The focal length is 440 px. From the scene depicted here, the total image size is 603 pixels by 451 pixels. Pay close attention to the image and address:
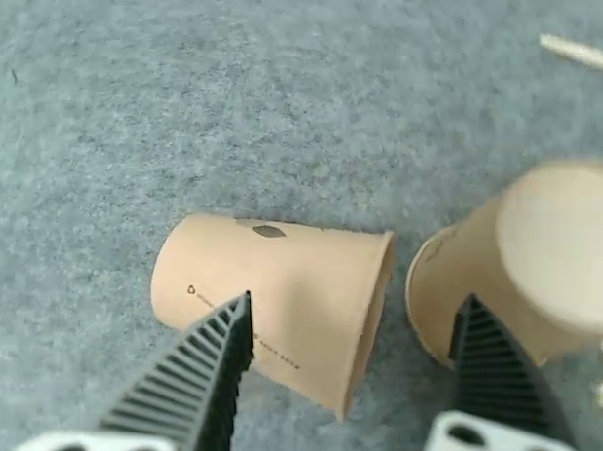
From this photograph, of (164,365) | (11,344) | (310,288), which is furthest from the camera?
(11,344)

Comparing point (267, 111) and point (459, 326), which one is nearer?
point (459, 326)

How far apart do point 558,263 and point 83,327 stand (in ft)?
0.65

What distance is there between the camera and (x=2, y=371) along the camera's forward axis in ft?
0.67

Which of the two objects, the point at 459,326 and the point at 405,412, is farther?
the point at 405,412

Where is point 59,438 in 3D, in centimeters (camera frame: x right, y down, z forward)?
(-4.0, 3.5, 7.2)

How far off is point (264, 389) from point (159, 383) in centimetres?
11.6

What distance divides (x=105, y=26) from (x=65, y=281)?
0.475ft

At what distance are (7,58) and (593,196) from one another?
286 millimetres

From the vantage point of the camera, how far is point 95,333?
0.693ft

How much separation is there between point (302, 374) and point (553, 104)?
0.18 meters

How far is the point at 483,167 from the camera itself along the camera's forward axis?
8.47 inches

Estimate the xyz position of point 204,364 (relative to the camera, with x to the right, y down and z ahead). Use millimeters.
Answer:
(-21, 30, 95)

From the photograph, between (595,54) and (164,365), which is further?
(595,54)

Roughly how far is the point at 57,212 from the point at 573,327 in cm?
22.7

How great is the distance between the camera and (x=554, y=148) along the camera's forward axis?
0.21m

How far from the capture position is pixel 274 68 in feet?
0.79

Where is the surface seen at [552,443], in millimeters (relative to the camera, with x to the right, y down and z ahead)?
(41, 35, 73)

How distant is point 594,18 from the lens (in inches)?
8.87

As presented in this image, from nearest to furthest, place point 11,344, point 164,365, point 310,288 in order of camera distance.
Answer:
point 164,365
point 310,288
point 11,344

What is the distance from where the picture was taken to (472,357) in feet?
0.32

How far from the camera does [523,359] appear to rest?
9.3cm

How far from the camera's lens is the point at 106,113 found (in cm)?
23.9
